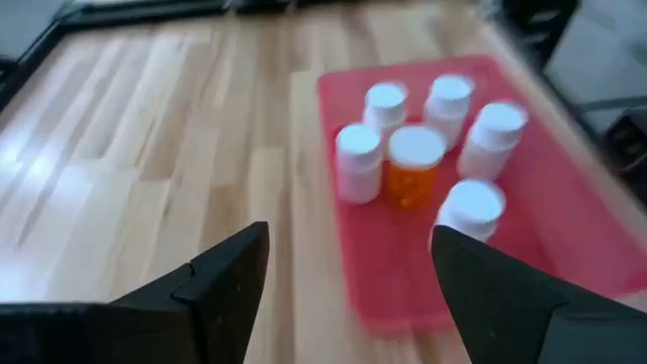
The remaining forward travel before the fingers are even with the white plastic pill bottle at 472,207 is 10.8 centimeters.
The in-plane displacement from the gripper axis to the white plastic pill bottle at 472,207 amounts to 8.9 centimeters to the right and 3.5 centimeters down.
